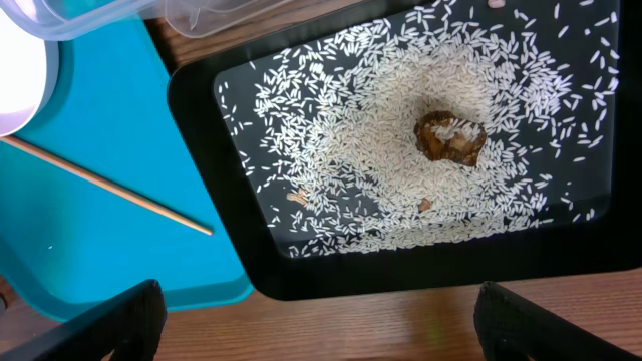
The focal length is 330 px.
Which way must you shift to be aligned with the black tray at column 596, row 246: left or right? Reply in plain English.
With respect to the fingers, the black tray at column 596, row 246 is located on the right.
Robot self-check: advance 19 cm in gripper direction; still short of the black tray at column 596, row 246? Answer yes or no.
no
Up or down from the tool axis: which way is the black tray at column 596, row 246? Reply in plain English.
For pointing at the black tray at column 596, row 246, the required vertical shift in gripper coordinates is down.
